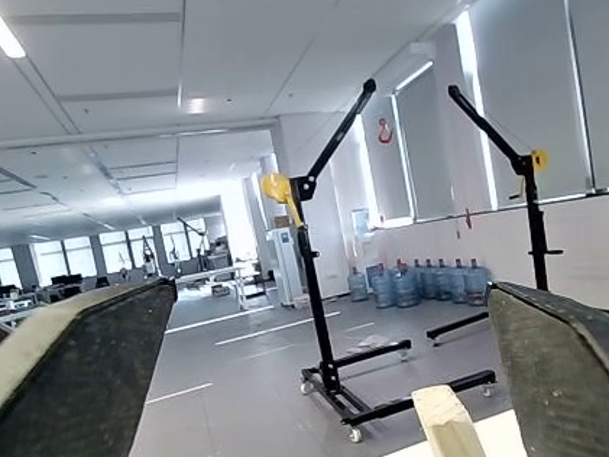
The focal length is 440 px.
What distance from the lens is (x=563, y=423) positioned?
0.07 meters

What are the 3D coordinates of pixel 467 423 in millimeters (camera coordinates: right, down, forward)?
(69, 82, 176)

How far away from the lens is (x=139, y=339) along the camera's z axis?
0.279 ft

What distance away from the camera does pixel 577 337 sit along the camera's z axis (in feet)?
0.20

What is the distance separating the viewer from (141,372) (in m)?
0.09

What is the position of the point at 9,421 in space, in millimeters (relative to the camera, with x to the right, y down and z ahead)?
(-38, 25, 59)

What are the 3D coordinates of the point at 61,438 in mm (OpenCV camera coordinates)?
(-36, 31, 66)

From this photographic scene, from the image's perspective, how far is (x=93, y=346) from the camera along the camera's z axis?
7.2cm

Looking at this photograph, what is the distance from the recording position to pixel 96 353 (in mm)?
72

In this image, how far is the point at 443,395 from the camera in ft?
0.67

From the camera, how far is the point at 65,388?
0.218 feet

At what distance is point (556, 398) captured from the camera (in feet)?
0.22
